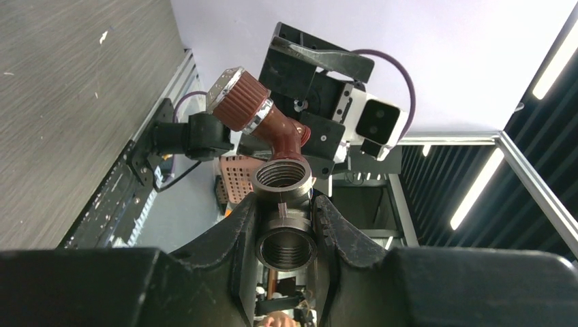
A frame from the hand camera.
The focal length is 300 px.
> The point at [170, 119] vs the point at [571, 124], which is nearer the lens?
The point at [170, 119].
> how far is it the point at [201, 115] to the point at [497, 203]
Roughly is fine.
About 3.00m.
> Report the point-to-point distance between the point at [571, 124] and the point at [288, 99]. Roughly is fine.
About 2.38m.
> camera to the point at [201, 115] distance pls
Roughly is fine.
About 0.53m.
